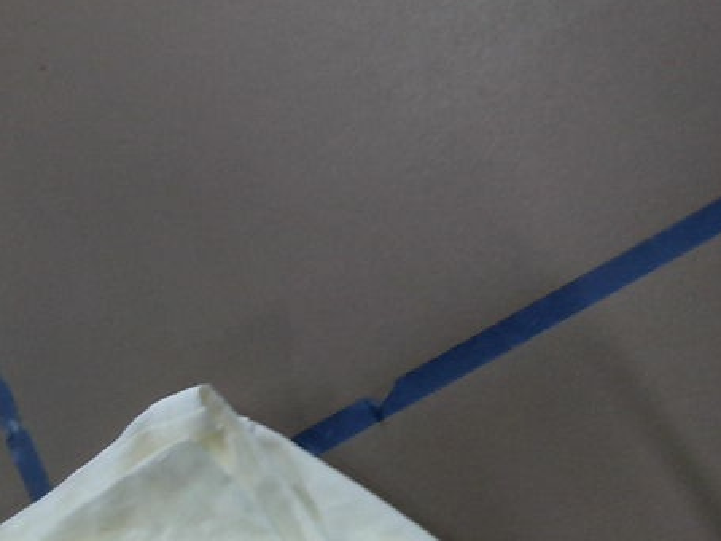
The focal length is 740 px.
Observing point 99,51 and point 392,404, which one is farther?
point 99,51

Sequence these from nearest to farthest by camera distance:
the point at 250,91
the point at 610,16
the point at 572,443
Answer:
the point at 572,443, the point at 610,16, the point at 250,91

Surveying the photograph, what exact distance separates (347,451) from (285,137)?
0.12 metres

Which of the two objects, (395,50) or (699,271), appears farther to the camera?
(395,50)

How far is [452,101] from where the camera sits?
26.5cm

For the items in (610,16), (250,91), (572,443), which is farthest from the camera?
(250,91)

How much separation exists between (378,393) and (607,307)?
0.264 ft

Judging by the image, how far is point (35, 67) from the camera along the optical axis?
0.991 ft

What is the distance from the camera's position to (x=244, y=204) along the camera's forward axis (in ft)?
0.90

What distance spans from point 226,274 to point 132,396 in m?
0.06

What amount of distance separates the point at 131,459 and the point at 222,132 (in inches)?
4.92

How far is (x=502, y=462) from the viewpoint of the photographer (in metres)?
0.24

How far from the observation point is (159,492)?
0.25 m

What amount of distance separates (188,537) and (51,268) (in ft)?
0.39

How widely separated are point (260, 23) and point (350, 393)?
0.14 meters

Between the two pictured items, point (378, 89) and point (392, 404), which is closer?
point (392, 404)

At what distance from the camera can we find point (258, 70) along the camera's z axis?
0.28 metres

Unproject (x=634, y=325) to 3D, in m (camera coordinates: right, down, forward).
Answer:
(0.088, 0.018, 0.240)

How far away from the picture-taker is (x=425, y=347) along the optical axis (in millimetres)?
251

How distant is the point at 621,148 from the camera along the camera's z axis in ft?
0.82

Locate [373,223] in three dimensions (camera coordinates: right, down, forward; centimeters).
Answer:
(0.4, -1.7, 26.3)

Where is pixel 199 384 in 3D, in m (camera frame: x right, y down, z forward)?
(-0.059, 0.042, 0.265)

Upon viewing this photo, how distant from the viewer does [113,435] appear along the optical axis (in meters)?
0.27
